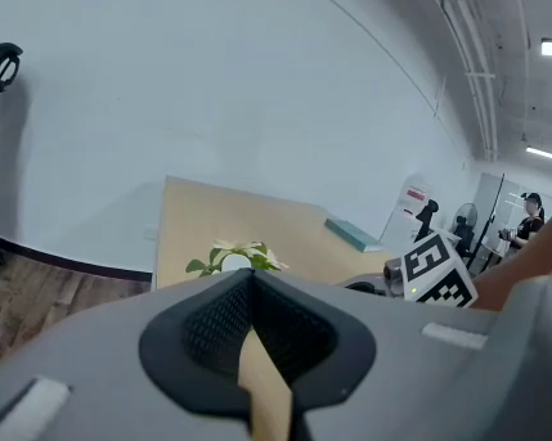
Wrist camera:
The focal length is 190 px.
deeper object, the surface at (313, 188) vs the surface at (412, 140) ... surface at (412, 140)
the surface at (273, 190) distance from the surface at (300, 71) (m) ... 0.72
the surface at (261, 138) / the surface at (412, 140) distance (m) ... 1.69
depth at the surface at (300, 71) (m) ... 0.89
the surface at (241, 107) distance to camera (m) ... 0.84
depth reading for the surface at (221, 143) (m) ... 0.89
Euclidean distance the surface at (221, 143) to the surface at (241, 107) (m) ... 0.21
farthest of the surface at (261, 138) and the surface at (273, 190) ... surface at (273, 190)
